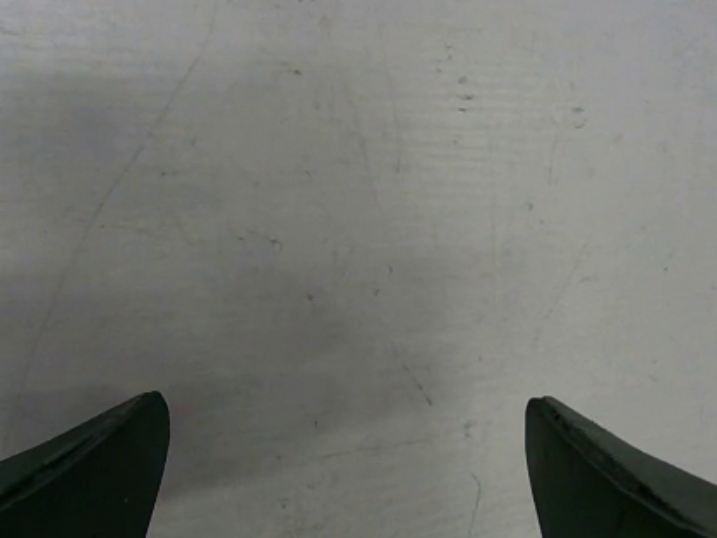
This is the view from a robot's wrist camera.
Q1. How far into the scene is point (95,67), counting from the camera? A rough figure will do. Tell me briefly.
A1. The distance from the camera to point (95,67) is 0.14 meters.

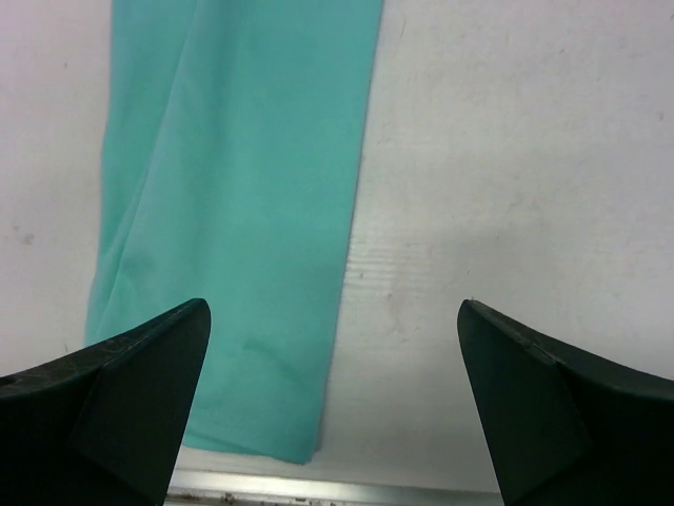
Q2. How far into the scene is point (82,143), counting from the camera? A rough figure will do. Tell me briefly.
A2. The distance from the camera to point (82,143) is 0.29 meters.

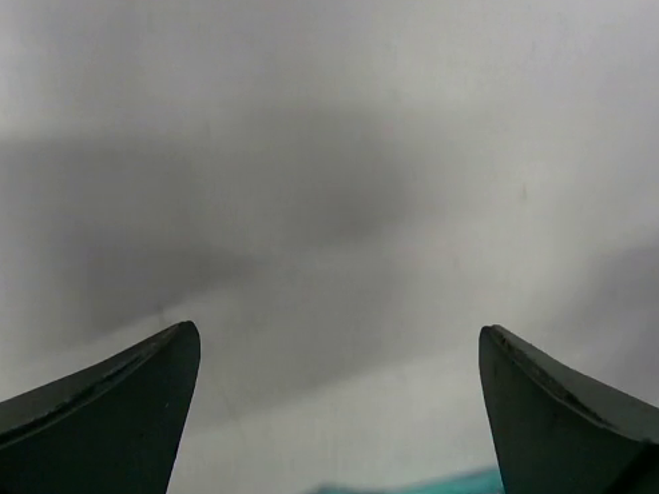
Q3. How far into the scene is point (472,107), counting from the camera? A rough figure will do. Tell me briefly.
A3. The distance from the camera to point (472,107) is 0.19 meters.

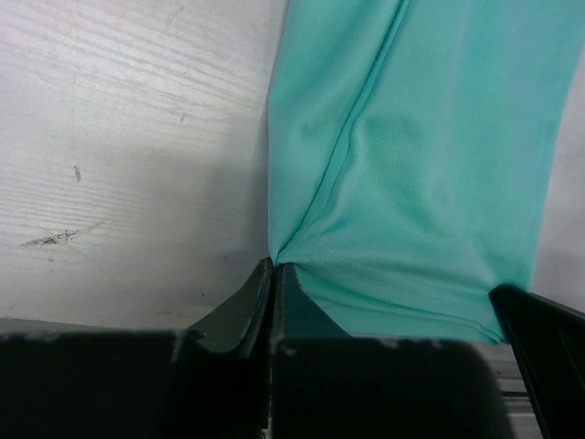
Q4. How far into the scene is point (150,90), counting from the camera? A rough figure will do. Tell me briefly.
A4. The distance from the camera to point (150,90) is 0.15 meters.

